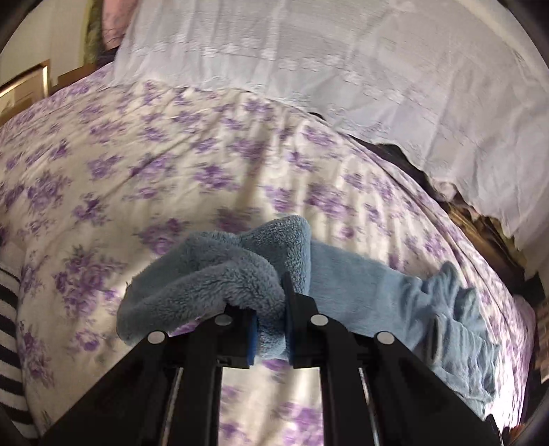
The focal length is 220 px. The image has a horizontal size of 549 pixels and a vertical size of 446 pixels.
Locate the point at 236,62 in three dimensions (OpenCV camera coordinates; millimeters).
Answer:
(-99, -426, 448)

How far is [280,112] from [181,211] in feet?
1.070

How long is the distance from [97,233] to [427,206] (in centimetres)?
56.0

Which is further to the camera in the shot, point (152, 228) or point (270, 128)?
point (270, 128)

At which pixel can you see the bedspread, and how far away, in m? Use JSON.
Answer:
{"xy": [133, 164], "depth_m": 0.229}

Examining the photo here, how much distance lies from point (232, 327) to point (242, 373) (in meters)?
0.081

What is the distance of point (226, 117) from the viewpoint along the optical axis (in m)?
0.377

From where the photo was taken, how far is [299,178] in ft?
0.992

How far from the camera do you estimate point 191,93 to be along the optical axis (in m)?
0.417

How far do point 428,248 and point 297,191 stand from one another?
283 mm

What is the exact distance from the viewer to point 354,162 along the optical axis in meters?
0.378

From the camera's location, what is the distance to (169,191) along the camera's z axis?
0.718 feet

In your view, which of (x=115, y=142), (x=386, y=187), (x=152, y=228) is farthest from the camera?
(x=386, y=187)

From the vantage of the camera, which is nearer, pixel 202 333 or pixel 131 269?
pixel 202 333

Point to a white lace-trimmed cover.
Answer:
(343, 59)

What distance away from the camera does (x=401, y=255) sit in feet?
0.962

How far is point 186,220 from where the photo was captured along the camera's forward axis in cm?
20.2

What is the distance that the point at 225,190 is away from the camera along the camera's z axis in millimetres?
243

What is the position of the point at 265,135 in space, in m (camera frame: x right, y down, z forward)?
(-0.016, -0.152, 0.351)

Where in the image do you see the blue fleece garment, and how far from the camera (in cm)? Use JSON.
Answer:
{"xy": [217, 276], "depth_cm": 9.2}

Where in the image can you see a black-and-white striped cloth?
[4, 332]
